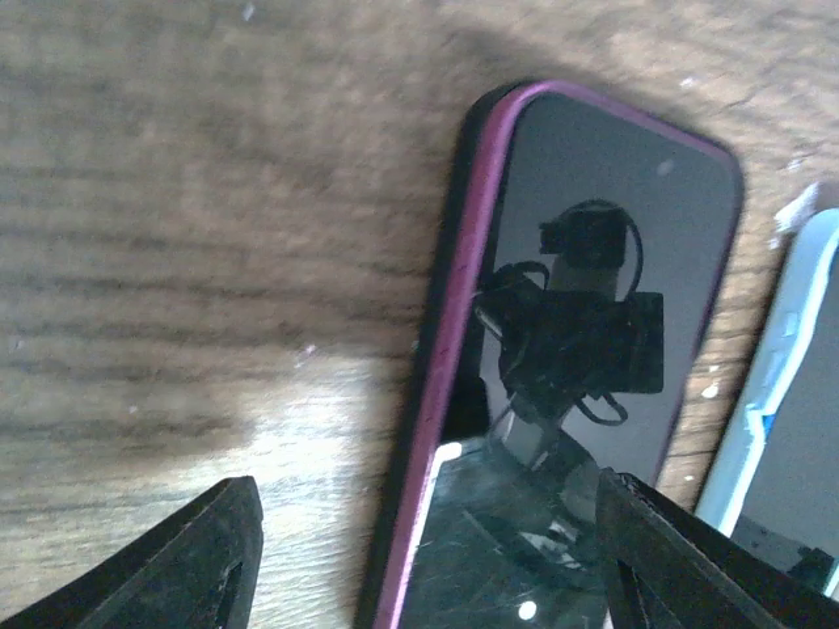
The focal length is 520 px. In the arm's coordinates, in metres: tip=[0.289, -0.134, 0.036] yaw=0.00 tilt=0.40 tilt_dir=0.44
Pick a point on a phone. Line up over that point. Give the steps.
Phone: pixel (590, 216)
Spot straight below the gripper: (403, 467)
Offset right in the image ≈ 0.042 m
Offset up in the image ≈ 0.051 m
Image right, in the arm's axes = (cos(yaw), sin(yaw)) = (cos(0.00), sin(0.00)) = (1.000, 0.000)
Image up, in the arm's axes = (-sin(yaw), cos(yaw)) = (0.000, 1.000)
Move = offset right × image right + offset up × image up = 0.042 × (1.000, 0.000) + 0.051 × (0.000, 1.000) = (0.042, 0.051) m
Goal = tip + move = (0.289, -0.134) + (0.042, 0.051) = (0.331, -0.083) m
Distance to move = √(0.042² + 0.051²) = 0.066 m
Lined up before the move (within 0.02 m)? 0.066 ≥ 0.02, so no
